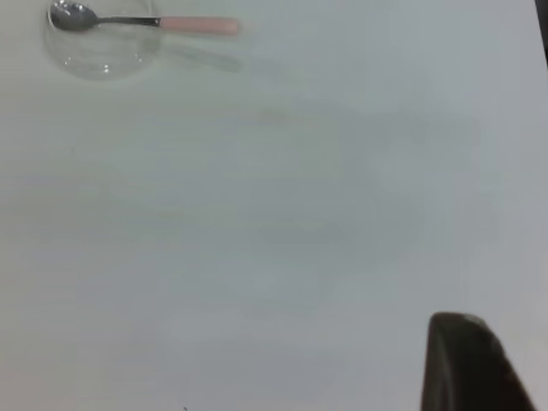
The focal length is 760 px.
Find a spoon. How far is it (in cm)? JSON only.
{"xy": [68, 15], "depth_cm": 55.6}
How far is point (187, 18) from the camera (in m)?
0.558
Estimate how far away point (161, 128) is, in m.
0.520
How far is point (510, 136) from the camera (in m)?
0.532
